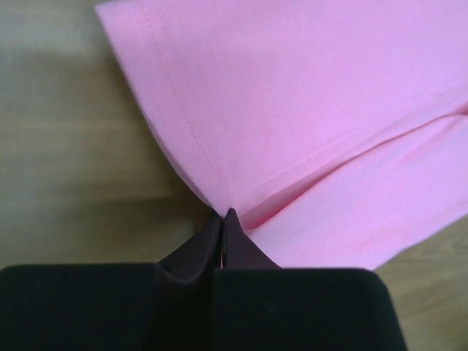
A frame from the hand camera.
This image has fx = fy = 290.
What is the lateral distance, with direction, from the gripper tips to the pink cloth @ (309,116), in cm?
right: 4.7

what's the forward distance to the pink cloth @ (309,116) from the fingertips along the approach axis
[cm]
4.7

